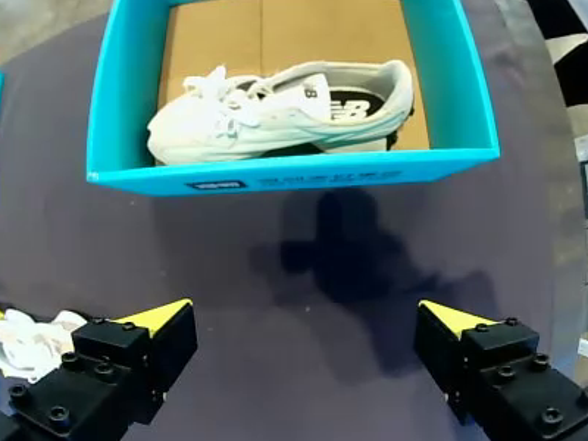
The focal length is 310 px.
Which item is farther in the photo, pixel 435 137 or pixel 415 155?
pixel 435 137

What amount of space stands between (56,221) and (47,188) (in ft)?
0.182

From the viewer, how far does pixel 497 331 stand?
73mm

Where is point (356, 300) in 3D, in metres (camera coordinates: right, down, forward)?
(0.075, 0.099, 0.364)

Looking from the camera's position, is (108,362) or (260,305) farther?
(260,305)

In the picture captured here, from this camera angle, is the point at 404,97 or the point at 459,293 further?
the point at 459,293

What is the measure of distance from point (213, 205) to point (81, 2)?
194.3 cm

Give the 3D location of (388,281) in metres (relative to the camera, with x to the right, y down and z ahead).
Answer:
(0.115, 0.076, 0.364)

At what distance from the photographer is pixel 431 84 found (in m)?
0.328

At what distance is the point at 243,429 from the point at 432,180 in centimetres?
42.4

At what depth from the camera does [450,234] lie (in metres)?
0.363

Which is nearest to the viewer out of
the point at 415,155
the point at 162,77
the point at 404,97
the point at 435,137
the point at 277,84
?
the point at 415,155

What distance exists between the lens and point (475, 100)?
9.51 inches

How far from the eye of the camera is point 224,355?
14.42 inches

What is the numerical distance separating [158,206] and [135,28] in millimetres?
226

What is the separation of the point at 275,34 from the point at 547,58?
49.0cm

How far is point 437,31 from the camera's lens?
0.281 m

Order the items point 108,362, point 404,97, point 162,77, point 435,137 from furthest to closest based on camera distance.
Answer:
point 162,77
point 435,137
point 404,97
point 108,362

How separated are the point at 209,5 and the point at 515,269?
1.949 ft

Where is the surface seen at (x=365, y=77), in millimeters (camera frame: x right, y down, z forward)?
(72, -146, 286)

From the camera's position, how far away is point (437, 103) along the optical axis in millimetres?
322

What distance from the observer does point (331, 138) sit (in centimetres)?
28.7

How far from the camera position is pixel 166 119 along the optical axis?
0.995 ft
